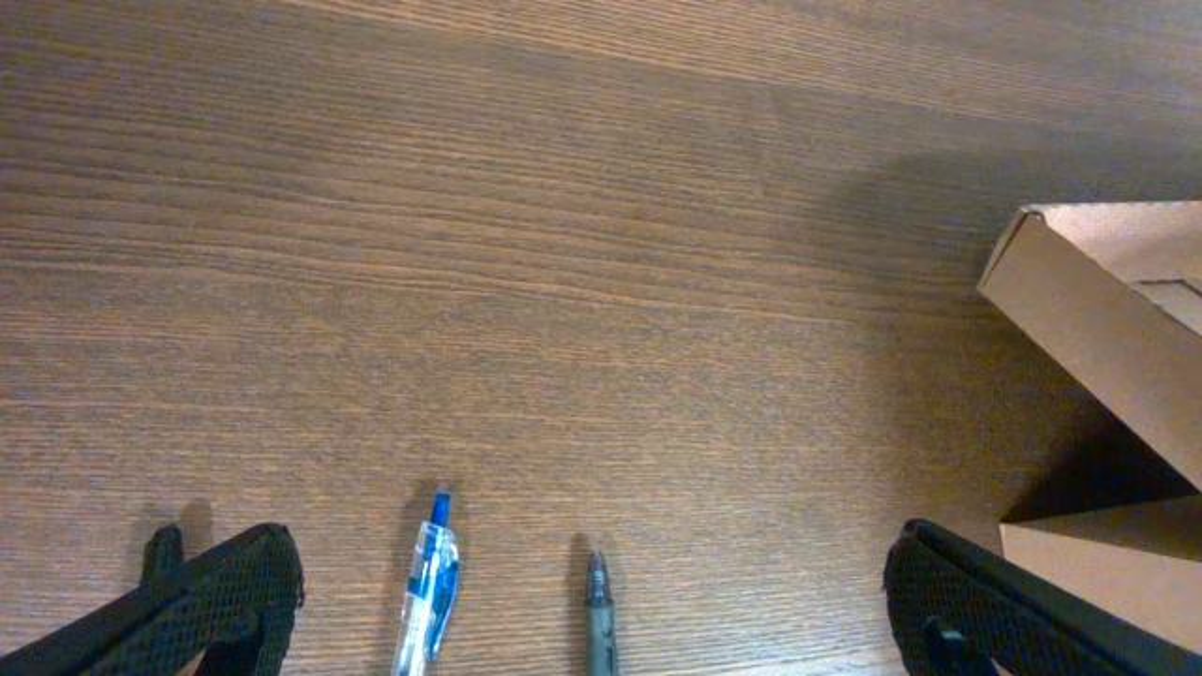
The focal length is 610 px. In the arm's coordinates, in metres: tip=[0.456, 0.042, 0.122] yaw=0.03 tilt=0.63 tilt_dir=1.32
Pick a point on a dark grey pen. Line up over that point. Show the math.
Dark grey pen: pixel (603, 637)
Where the gripper would land: (528, 484)
Gap right in the picture ≈ 0.027 m
Gap up in the picture ≈ -0.052 m
Picture right, in the arm's axes = (cos(yaw), sin(yaw)) = (cos(0.03), sin(0.03)) = (1.000, 0.030)
Picture up, in the arm's axes = (-sin(yaw), cos(yaw)) = (-0.030, 1.000)
Move = gap right × picture right + gap up × picture up = 0.027 × (1.000, 0.030) + (-0.052) × (-0.030, 1.000) = (0.029, -0.051) m
New position = tip + move = (0.456, 0.042) + (0.029, -0.051) = (0.485, -0.009) m
Distance to move = √(0.029² + (-0.051)²) = 0.059 m
Already lined up (within 0.02 m)? 0.059 ≥ 0.02, so no
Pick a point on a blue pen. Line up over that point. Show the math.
Blue pen: pixel (432, 592)
Where the gripper would land: (528, 484)
Gap right in the picture ≈ -0.032 m
Gap up in the picture ≈ -0.034 m
Picture right, in the arm's axes = (cos(yaw), sin(yaw)) = (cos(0.03), sin(0.03)) = (1.000, 0.030)
Picture up, in the arm's axes = (-sin(yaw), cos(yaw)) = (-0.030, 1.000)
Move = gap right × picture right + gap up × picture up = -0.032 × (1.000, 0.030) + (-0.034) × (-0.030, 1.000) = (-0.031, -0.035) m
New position = tip + move = (0.456, 0.042) + (-0.031, -0.035) = (0.425, 0.007) m
Distance to move = √((-0.031)² + (-0.035)²) = 0.047 m
Already lined up (within 0.02 m)? 0.047 ≥ 0.02, so no
